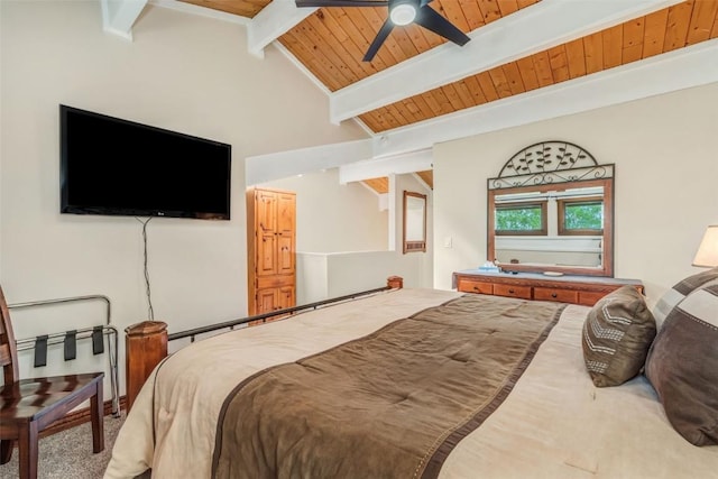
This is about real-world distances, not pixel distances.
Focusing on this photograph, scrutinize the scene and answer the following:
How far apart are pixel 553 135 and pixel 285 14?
284cm

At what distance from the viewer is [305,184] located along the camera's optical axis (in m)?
5.83

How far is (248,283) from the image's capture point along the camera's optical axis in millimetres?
3578

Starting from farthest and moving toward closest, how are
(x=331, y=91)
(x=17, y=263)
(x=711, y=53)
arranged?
(x=331, y=91) > (x=711, y=53) > (x=17, y=263)

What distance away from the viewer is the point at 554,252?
3504mm

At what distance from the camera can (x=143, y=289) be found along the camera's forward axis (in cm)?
259

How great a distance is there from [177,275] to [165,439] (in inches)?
72.2

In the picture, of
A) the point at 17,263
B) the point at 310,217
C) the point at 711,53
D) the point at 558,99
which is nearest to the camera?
the point at 17,263

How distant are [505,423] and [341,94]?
12.9 ft

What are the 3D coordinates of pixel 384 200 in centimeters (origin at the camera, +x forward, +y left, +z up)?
(739, -55, 86)

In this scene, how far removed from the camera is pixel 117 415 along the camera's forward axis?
232cm

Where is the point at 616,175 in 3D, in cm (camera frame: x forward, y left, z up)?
(318, -241, 60)

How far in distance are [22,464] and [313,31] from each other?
371cm

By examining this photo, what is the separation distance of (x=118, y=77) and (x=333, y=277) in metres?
3.25

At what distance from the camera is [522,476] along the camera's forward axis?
68 cm

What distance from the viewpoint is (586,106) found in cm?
331

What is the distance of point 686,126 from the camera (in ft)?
9.37

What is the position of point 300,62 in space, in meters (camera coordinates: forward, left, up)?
(3.74, 0.65, 1.96)

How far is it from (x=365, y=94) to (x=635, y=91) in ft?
8.43

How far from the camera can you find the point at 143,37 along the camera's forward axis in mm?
2566

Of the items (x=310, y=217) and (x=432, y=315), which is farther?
(x=310, y=217)

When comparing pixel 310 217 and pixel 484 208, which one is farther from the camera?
pixel 310 217

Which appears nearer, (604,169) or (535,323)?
(535,323)
